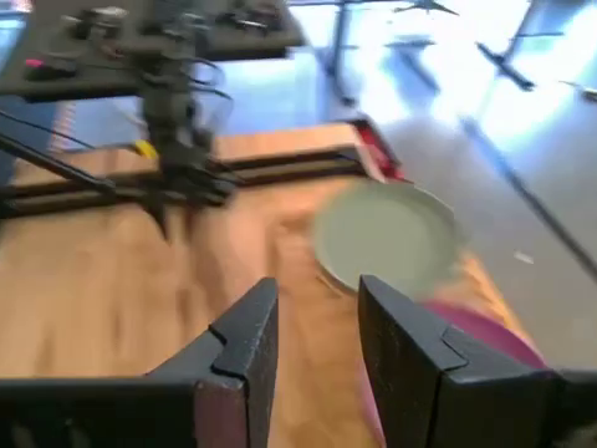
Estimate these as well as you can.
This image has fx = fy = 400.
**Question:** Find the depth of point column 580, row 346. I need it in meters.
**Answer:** 1.60 m

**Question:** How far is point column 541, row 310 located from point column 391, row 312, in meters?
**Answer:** 1.92 m

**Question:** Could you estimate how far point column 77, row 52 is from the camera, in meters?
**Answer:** 1.06 m

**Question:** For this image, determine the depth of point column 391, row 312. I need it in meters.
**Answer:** 0.08 m

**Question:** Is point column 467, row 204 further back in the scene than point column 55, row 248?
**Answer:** Yes

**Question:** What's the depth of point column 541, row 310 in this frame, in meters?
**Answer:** 1.70 m

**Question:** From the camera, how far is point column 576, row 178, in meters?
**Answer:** 2.25 m

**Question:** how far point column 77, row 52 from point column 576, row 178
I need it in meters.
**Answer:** 2.44 m

